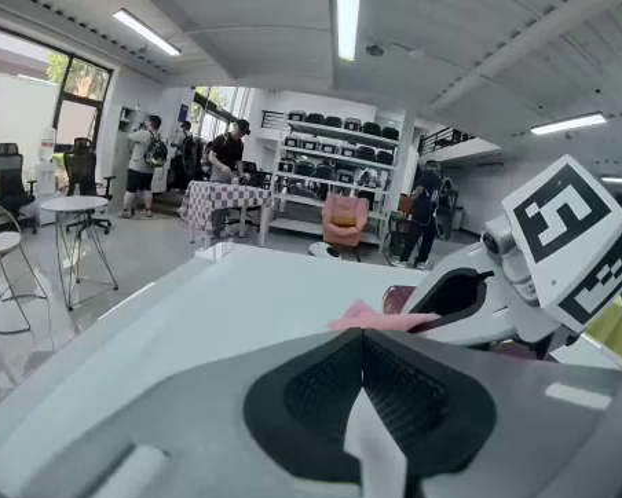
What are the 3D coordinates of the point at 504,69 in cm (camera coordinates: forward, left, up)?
(130.3, -230.2, 227.2)

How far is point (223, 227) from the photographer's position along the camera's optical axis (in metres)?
3.235

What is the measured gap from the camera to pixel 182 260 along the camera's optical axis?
2.336 metres

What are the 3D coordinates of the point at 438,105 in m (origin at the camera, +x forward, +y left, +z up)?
(2.762, -2.201, 2.626)

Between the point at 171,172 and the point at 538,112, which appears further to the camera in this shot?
the point at 171,172

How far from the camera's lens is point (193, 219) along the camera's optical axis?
2449 millimetres

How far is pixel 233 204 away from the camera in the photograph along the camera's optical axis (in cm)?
239.5

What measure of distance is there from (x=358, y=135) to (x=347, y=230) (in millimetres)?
1713

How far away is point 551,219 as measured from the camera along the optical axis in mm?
76

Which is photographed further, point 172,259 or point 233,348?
point 172,259

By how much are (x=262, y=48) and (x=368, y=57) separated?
1.675m

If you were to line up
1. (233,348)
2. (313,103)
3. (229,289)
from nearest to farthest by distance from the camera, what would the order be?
(233,348)
(229,289)
(313,103)

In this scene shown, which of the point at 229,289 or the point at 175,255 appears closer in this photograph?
the point at 229,289

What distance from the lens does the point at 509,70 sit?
4.170ft

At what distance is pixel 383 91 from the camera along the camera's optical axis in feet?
10.179

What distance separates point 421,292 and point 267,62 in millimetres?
4350

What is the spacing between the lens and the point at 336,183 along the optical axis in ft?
10.968

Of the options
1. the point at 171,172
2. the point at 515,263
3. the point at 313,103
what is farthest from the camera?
the point at 313,103

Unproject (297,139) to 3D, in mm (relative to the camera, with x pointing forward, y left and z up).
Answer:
(3305, 281, 1849)

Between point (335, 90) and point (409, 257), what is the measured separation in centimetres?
343.2

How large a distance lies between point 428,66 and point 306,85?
2.287 metres

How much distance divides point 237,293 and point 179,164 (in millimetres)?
5522

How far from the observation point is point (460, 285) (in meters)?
0.165
